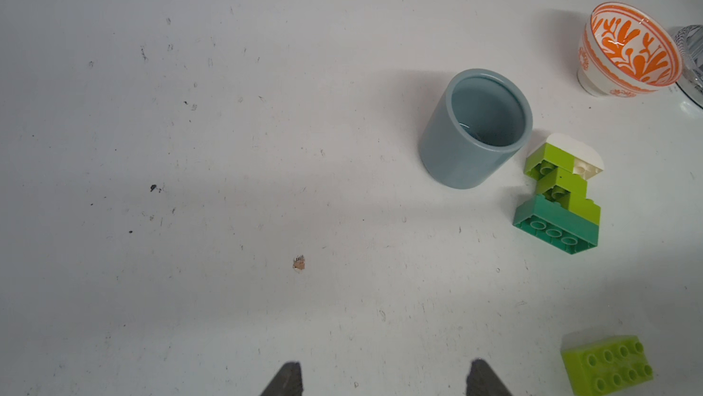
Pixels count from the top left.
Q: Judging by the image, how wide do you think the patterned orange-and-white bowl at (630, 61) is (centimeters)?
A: Approximately 11.3 cm.
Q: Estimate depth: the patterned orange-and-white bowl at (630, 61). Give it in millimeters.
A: I'd say 395 mm.
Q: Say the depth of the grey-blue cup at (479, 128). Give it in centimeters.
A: It's 31.0 cm away.
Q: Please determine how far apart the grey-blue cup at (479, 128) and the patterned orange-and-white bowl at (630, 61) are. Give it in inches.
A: They're about 9.9 in apart.
